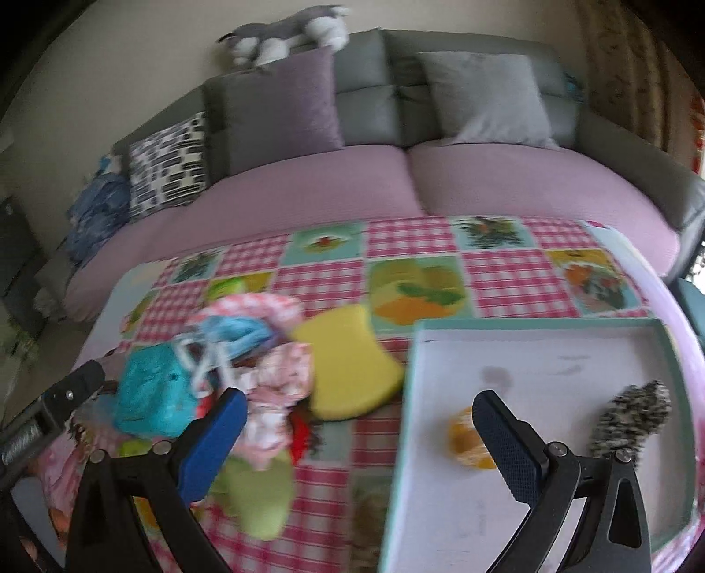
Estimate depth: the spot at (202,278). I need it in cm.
39.5 centimetres

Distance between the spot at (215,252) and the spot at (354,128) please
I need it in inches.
26.0 inches

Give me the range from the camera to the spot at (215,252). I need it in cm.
43.9 centimetres

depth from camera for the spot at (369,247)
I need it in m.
0.362 metres

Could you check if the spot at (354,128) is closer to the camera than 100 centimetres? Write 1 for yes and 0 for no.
1

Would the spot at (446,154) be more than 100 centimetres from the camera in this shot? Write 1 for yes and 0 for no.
0

